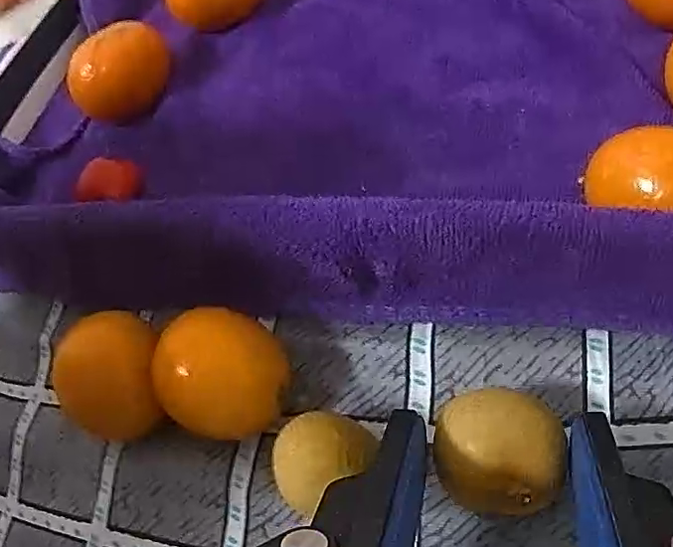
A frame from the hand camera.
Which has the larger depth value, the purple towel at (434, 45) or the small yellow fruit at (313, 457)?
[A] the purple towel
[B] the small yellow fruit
A
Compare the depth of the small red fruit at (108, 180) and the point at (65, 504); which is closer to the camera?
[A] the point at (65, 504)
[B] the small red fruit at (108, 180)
A
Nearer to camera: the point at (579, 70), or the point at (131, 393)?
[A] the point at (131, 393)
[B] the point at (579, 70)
A
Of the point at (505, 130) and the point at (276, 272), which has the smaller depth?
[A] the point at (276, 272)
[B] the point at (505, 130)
A
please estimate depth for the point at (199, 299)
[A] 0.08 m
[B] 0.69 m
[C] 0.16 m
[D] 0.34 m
C
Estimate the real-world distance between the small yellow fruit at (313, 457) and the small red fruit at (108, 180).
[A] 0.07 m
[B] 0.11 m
B
